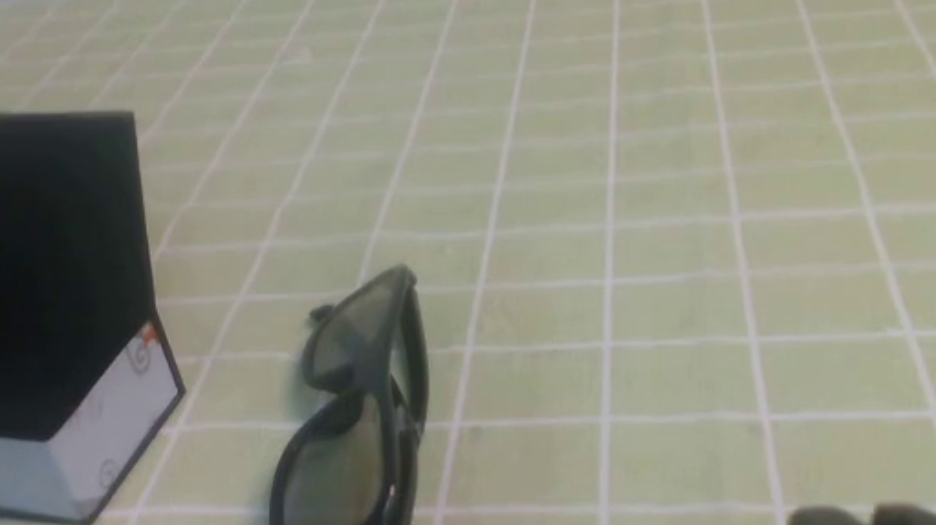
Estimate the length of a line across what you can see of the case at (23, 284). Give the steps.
Actual span ≈ 12.8 cm
Edge pixels: (23, 116), (23, 516)
Span in the image = 516 − 116 = 400 px
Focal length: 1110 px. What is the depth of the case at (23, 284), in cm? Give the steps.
Depth = focal length × actual span / span in the image = 1110 × 12.8 / 400 = 35.5 cm
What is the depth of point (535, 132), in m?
0.534
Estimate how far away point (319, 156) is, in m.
0.547
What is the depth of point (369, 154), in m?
0.541
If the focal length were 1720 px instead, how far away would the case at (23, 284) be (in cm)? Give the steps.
Depth = focal length × actual span / span in the image = 1720 × 12.8 / 400 = 55.0 cm
